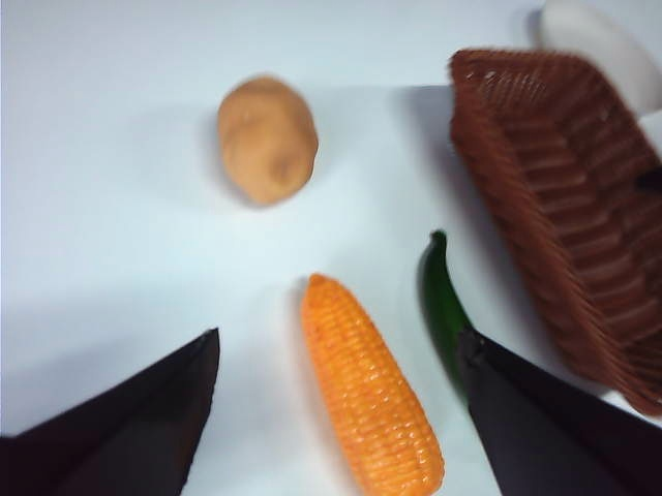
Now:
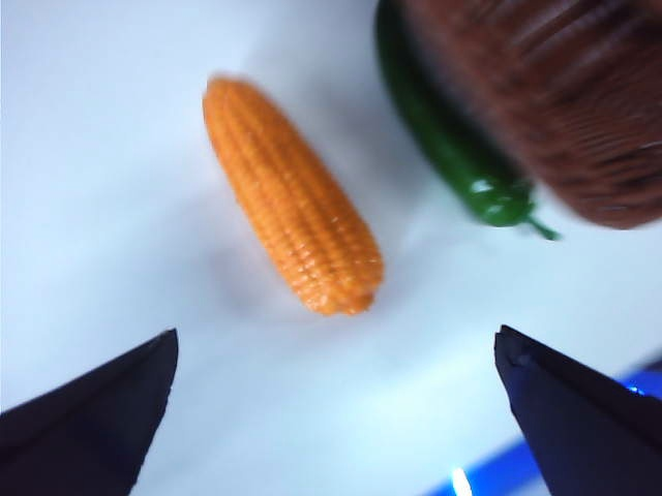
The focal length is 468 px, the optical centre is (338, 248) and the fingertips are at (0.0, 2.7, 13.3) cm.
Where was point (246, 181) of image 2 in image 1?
[347, 371]
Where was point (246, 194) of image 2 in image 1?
[345, 382]
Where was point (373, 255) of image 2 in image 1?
[442, 459]
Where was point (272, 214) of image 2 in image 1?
[370, 404]
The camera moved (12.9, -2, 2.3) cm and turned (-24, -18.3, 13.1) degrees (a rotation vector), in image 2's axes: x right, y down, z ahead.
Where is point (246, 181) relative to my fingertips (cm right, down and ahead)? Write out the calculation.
Match in image 1: (347, 371)
Lens distortion: small
Corrected for the turn = (347, 371) rotated by (24, 18.3, -13.1) degrees = (509, 149)
Shift in x = 509 - 246 = 263 px
Pixels from centre = 509 - 338 = 171 px
Depth = (focal length * move right - pixels from centre * move ahead) / shift = (468 * 12.9 - 171 * 2.3) / 263 = (6037.2 - 393.3) / 263 = 5643.9 / 263 = 21.5 cm
Right of the camera = (x - centre x) * depth / focal length = (246 - 338) * 21.5 / 468 = -4.2 cm
Down from the camera = (y - centre y) * depth / focal length = (181 - 248) * 21.5 / 468 = -3.1 cm
Offset = (right, down, depth) - fingertips = (-4.2, -3.1, 21.5) - (0.0, 2.7, 13.3) = (-4.2, -5.8, 8.2) cm
Between the fingers? no
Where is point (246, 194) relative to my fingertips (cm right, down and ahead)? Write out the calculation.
Match in image 1: (345, 382)
Lens distortion: small
Corrected for the turn = (345, 382) rotated by (24, 18.3, -13.1) degrees = (508, 161)
Shift in x = 508 - 246 = 262 px
Pixels from centre = 508 - 338 = 170 px
Depth = (focal length * move right - pixels from centre * move ahead) / shift = (468 * 12.9 - 170 * 2.3) / 262 = (6037.2 - 391) / 262 = 5646.2 / 262 = 21.6 cm
Right of the camera = (x - centre x) * depth / focal length = (246 - 338) * 21.6 / 468 = -4.2 cm
Down from the camera = (y - centre y) * depth / focal length = (194 - 248) * 21.6 / 468 = -2.5 cm
Offset = (right, down, depth) - fingertips = (-4.2, -2.5, 21.6) - (0.0, 2.7, 13.3) = (-4.2, -5.2, 8.3) cm
Between the fingers? no
